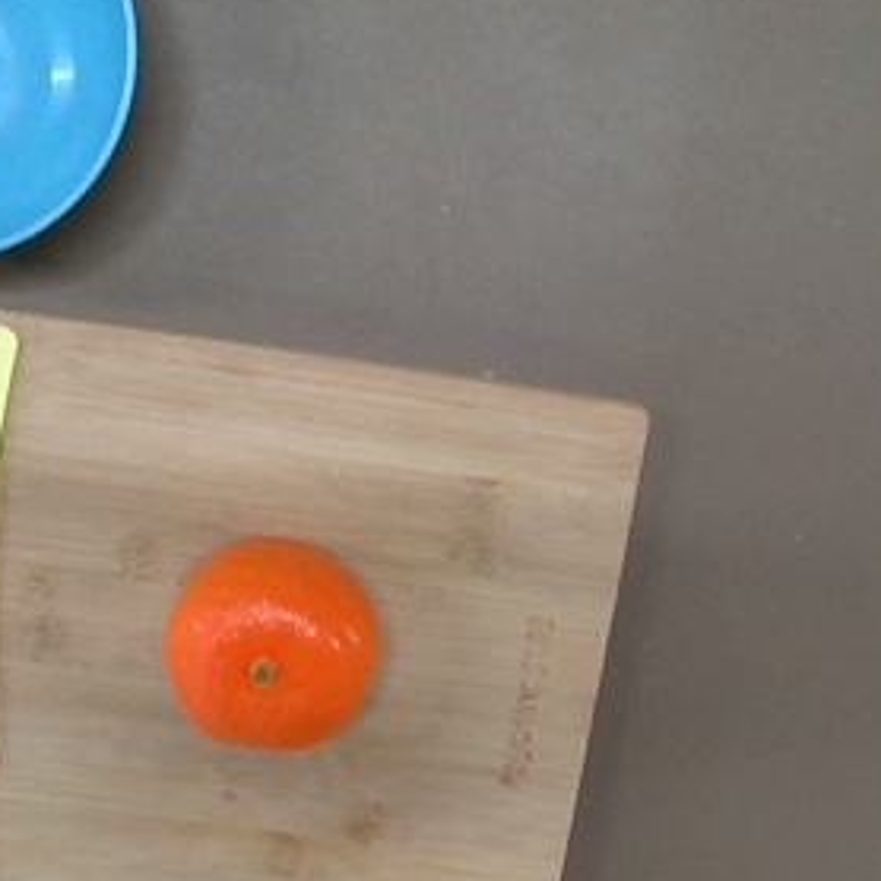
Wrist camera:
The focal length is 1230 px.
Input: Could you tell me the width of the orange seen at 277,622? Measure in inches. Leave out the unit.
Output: 2.9
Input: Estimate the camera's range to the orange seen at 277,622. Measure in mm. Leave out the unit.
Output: 406
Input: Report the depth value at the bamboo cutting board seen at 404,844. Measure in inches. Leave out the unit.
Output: 19.0
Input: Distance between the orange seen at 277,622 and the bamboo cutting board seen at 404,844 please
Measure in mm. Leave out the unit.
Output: 128
